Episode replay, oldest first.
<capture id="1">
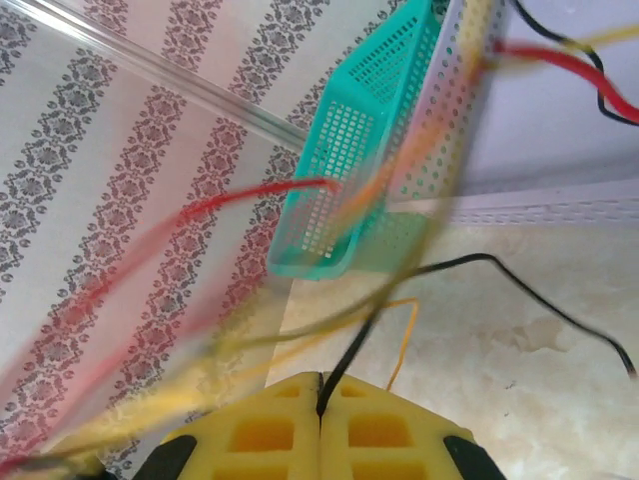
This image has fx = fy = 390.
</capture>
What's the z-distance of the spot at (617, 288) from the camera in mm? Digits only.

258

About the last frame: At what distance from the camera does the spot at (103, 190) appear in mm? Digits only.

696

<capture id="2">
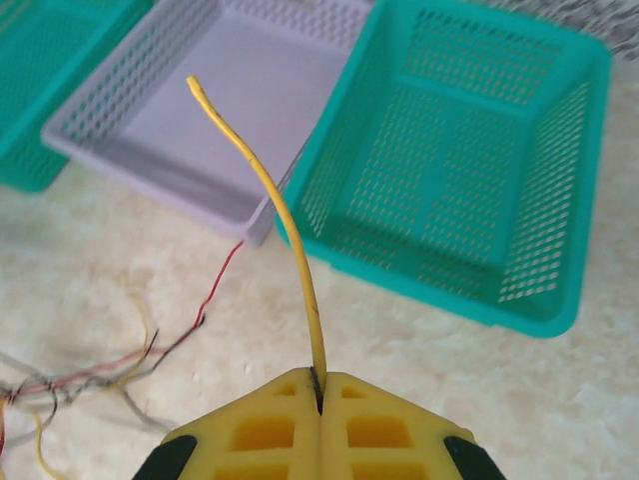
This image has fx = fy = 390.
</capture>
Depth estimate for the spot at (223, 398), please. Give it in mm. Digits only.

384

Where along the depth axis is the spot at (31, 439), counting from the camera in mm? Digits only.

369

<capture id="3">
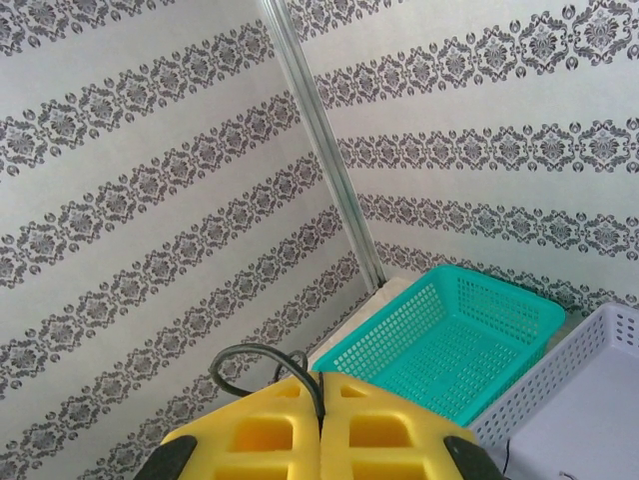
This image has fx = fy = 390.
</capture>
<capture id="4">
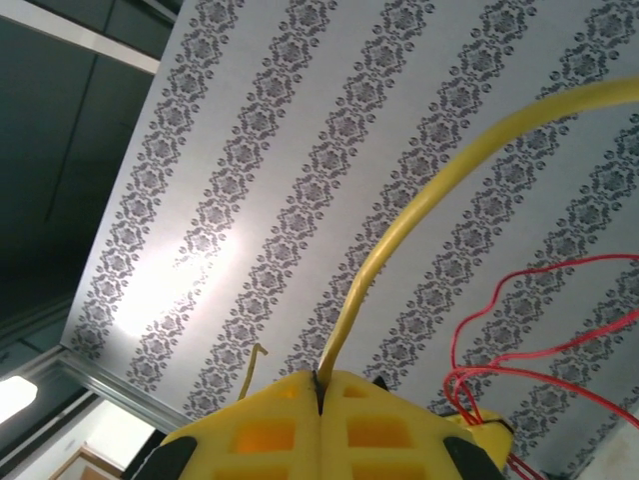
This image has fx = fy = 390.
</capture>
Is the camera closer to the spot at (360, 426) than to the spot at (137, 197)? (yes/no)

yes

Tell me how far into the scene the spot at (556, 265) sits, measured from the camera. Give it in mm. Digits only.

637

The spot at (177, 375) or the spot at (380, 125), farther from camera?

spot at (177, 375)

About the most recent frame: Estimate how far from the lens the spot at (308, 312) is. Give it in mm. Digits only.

713

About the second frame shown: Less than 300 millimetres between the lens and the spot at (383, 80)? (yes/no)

no

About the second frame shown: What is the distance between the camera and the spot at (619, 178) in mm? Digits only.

482

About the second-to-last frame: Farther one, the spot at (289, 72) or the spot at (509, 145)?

spot at (289, 72)

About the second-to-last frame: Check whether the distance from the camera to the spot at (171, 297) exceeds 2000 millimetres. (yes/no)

no

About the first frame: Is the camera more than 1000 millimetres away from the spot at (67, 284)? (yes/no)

no

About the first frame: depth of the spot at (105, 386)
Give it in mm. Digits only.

650

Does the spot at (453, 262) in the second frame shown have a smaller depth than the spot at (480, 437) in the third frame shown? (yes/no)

yes

